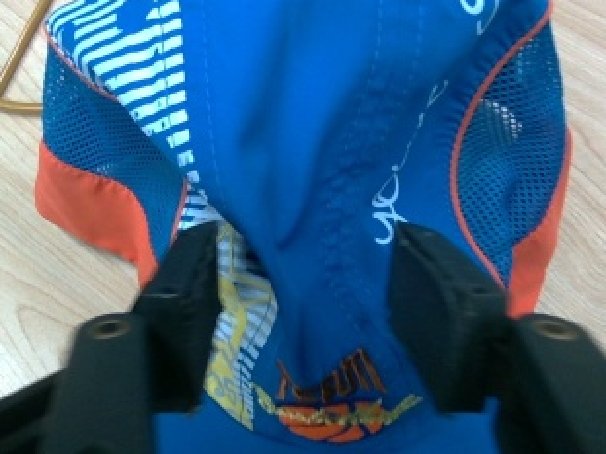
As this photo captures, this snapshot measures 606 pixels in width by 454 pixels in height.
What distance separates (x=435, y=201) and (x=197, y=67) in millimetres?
63

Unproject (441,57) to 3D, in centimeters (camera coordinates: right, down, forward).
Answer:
(3.2, -4.0, 10.2)

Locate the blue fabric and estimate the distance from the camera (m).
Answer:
[326, 112], 0.095 m

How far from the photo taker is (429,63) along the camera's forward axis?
101mm

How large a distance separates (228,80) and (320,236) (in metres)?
0.043

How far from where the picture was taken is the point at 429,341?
0.080 m

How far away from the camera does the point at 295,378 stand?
0.383 ft

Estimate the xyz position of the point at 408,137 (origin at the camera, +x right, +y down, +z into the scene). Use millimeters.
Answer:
(27, -23, 113)

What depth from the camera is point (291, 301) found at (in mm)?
106

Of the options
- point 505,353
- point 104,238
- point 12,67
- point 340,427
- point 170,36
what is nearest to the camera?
point 505,353

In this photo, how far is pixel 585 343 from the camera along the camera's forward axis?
6.3 cm

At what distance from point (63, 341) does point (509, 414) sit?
0.580ft

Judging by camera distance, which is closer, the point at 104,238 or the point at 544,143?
the point at 544,143

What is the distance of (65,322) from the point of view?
0.179m

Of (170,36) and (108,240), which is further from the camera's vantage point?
(108,240)

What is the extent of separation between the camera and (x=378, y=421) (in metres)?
0.123

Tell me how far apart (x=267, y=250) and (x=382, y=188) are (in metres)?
0.030

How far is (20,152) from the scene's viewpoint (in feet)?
0.638
